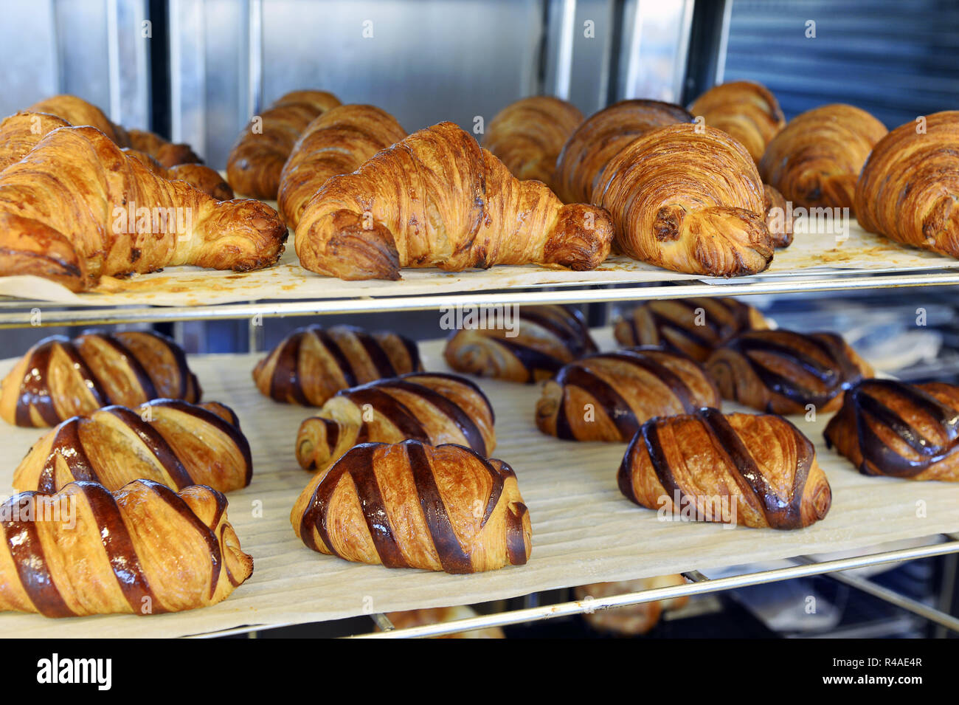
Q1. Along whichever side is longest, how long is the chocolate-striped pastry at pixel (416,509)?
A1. It's 11.0 centimeters long.

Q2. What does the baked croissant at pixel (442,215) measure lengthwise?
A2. It comes to about 14.0 centimeters.

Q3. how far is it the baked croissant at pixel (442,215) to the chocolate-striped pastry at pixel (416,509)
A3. 14.0 centimeters or so.

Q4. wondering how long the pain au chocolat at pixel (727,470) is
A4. Approximately 10.8 centimeters.

